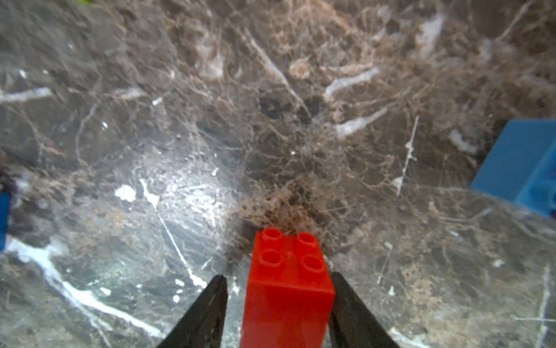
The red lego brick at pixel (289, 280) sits 2.6 cm from the gripper's fingertips.
